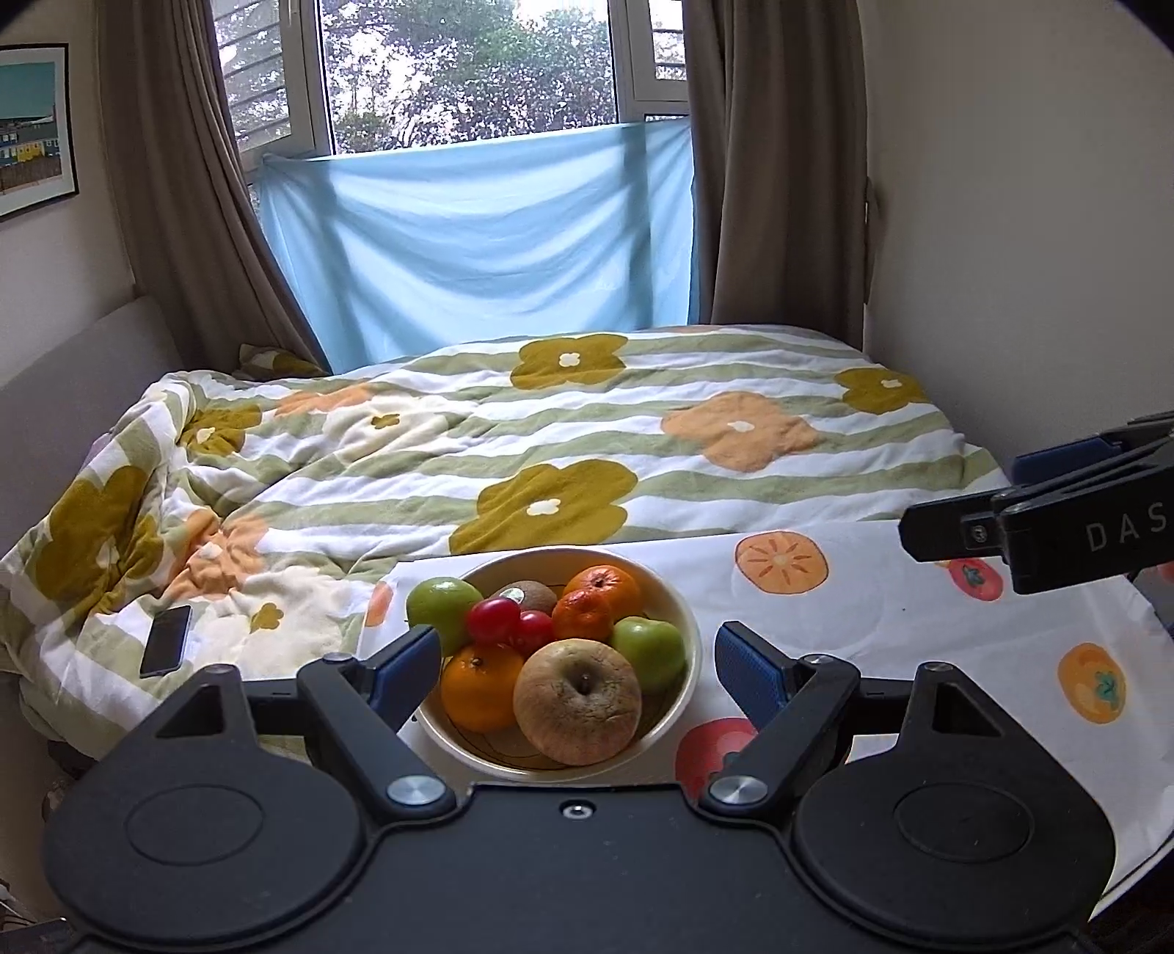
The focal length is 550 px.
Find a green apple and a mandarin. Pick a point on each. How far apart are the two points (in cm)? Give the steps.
Green apple: at (649, 649), depth ≈ 32.6 cm
Mandarin: at (582, 616), depth ≈ 33.4 cm
Difference across the image ≈ 4.6 cm
Depth difference = 33.4 - 32.6 = 0.8 cm
Straight-line distance = sqrt(difference across the image^2 + depth difference^2) = sqrt(4.6^2 + 0.8^2) = 4.7 cm
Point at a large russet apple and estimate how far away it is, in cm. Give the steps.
Location: (577, 701)
Edge pixels: (513, 703), (642, 703)
Apparent size = 642 - 513 = 129 px
Physical size ≈ 7.0 cm
Depth = focal length * physical size / apparent size = 550 * 7.0 / 129 = 29.8 cm
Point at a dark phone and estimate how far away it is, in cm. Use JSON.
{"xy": [165, 640], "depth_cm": 63.6}
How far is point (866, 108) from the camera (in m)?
1.067
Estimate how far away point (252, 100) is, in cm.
107.5
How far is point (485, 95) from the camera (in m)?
1.226
